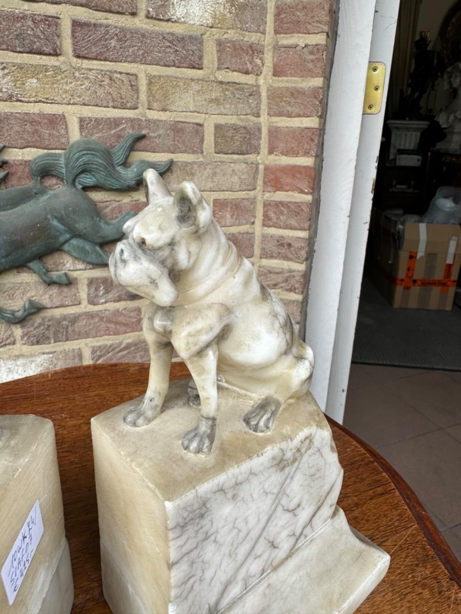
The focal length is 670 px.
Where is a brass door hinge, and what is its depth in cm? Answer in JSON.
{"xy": [374, 88], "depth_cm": 119.5}
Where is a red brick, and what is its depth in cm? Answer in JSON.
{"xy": [136, 45], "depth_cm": 100.9}
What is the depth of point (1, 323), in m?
1.111
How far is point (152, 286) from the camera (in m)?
0.644
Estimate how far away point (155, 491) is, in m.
0.667
